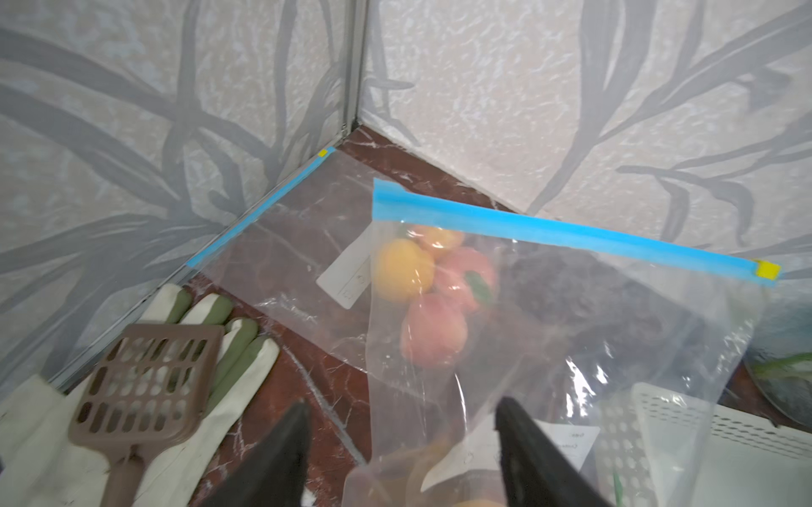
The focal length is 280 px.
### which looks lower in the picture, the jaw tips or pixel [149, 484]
Pixel [149, 484] is lower in the picture.

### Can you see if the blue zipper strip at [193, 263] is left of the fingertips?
Yes.

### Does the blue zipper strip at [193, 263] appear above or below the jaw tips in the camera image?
The blue zipper strip at [193, 263] appears above the jaw tips in the camera image.

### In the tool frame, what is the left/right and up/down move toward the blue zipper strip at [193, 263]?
Move the gripper 24.7 centimeters left and 7.3 centimeters down.

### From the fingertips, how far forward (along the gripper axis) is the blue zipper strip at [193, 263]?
Close to 22.9 centimeters.

